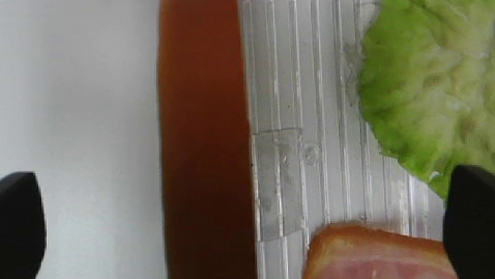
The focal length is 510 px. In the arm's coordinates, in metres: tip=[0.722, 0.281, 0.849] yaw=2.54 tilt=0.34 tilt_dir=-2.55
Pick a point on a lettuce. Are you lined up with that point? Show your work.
Lettuce: at (468, 75)
Going straight down, the gripper lands at: (243, 205)
Offset right in the image ≈ 0.109 m
Offset up in the image ≈ 0.027 m
Image right, in the arm's axes = (cos(yaw), sin(yaw)) = (cos(2.54), sin(2.54)) = (-0.824, 0.566)
Image up, in the arm's axes = (-sin(yaw), cos(yaw)) = (-0.566, -0.824)
Move = offset right × image right + offset up × image up = 0.109 × (-0.824, 0.566) + 0.027 × (-0.566, -0.824) = (-0.105, 0.039) m
New position = tip + move = (0.722, 0.281) + (-0.105, 0.039) = (0.617, 0.320) m
Length of the move = √((-0.105)² + 0.039²) = 0.112 m
Lined up (within 0.02 m)? 0.112 ≥ 0.02, so no
